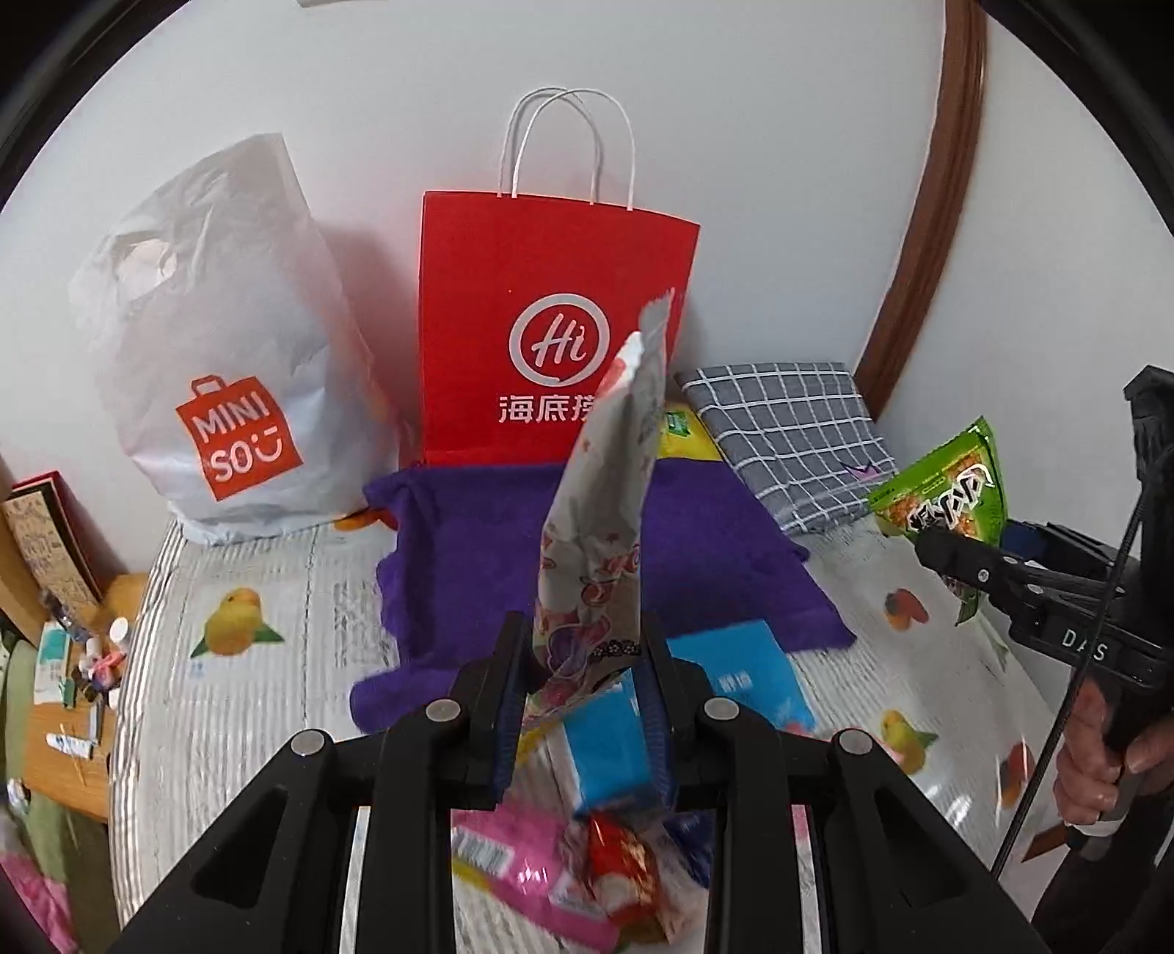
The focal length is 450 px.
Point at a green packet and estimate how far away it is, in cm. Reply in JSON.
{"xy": [952, 488], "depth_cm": 14.7}
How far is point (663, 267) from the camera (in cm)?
33.0
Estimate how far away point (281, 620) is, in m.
0.28
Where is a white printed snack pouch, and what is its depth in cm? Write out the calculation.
Location: (588, 574)
Edge pixels: (553, 503), (640, 511)
Size in pixels = sqrt((640 - 553)**2 + (511 - 503)**2) = 87 px
True size ~ 1.6 cm
Depth = focal length * true size / size in pixels = 450 * 1.6 / 87 = 8.3 cm
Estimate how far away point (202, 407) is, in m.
0.24
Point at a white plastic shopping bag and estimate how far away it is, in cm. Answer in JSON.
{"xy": [230, 356], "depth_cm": 22.0}
